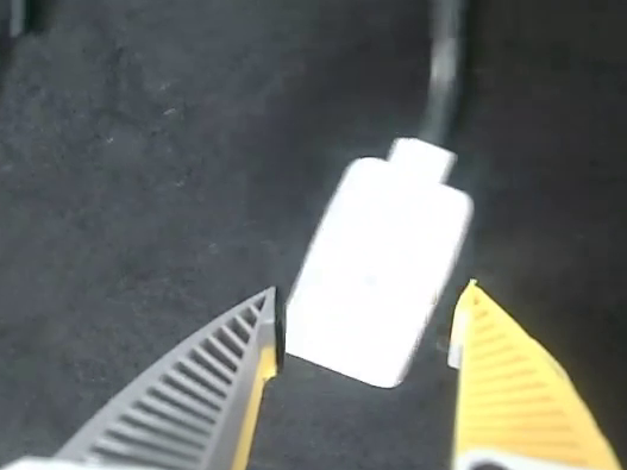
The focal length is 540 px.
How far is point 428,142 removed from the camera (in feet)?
0.439

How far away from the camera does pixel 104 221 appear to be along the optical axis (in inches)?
5.76

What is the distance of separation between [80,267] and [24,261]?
16mm

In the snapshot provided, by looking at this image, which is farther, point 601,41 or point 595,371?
point 595,371

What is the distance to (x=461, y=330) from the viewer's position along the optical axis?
0.373 ft

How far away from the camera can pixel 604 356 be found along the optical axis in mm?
144

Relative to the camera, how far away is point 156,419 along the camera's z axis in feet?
0.286

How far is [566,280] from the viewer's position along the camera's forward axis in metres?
0.139

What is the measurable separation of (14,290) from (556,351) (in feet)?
0.490

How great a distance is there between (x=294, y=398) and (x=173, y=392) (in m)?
0.067

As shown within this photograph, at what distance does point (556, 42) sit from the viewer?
0.125 m

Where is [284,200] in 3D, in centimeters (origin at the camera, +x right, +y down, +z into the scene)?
(-0.7, -0.9, 14.1)

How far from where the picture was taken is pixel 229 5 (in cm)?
13.0

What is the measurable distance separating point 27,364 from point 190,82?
96 mm

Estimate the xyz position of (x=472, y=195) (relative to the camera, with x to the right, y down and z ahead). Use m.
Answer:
(0.040, -0.010, 0.136)

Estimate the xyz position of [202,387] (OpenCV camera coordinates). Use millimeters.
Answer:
(-19, 26, 95)

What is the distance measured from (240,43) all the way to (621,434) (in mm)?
144

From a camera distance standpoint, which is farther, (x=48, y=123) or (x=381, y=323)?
(x=48, y=123)

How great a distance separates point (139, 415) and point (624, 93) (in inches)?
4.90

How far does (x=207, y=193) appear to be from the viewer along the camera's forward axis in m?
0.142
